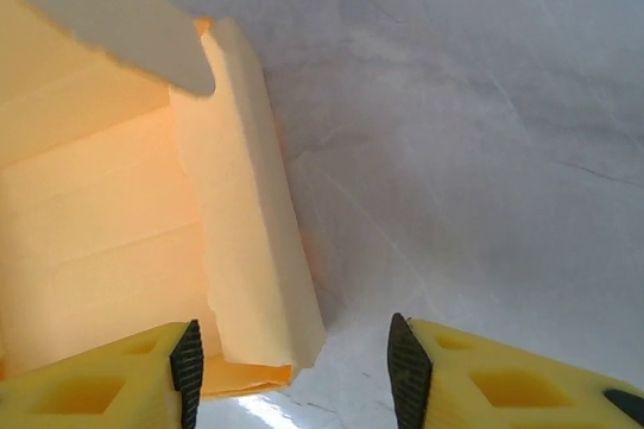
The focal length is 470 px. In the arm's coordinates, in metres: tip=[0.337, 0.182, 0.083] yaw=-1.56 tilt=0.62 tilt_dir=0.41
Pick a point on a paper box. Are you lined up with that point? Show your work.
Paper box: pixel (100, 197)
Going straight down, the gripper lands at: (348, 291)
Offset right in the image: about -0.102 m
Offset up in the image: about 0.034 m
Image right, in the arm's axes = (cos(yaw), sin(yaw)) = (cos(-1.56), sin(-1.56)) = (0.011, -1.000)
Image up, in the arm's axes = (-sin(yaw), cos(yaw)) = (1.000, 0.011)
Move = offset right * image right + offset up * image up = -0.102 * (0.011, -1.000) + 0.034 * (1.000, 0.011) = (0.033, 0.102) m
Goal = tip + move = (0.337, 0.182) + (0.033, 0.102) = (0.370, 0.284) m
Length of the move = sqrt(0.033^2 + 0.102^2) = 0.107 m
Lined up (within 0.02 m)? 0.107 >= 0.02, so no
